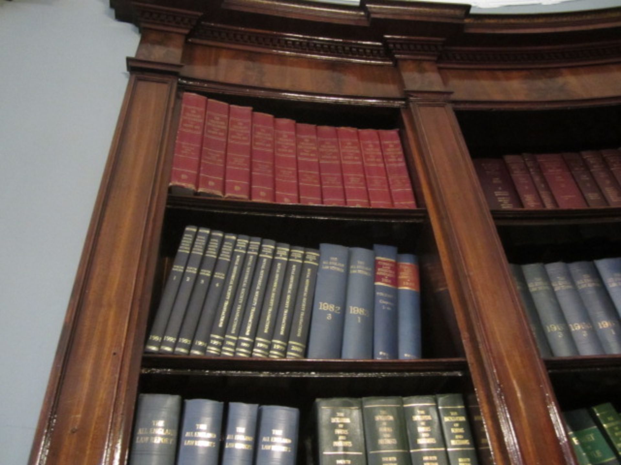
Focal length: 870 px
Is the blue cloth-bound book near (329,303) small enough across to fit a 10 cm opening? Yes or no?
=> yes
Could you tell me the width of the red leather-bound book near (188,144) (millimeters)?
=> ~63 mm
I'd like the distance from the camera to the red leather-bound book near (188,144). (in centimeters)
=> ~199 cm
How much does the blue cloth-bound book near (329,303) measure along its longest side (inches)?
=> ~9 in
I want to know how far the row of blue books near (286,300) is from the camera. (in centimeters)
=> ~180 cm
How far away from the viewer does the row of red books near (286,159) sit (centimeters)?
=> ~207 cm
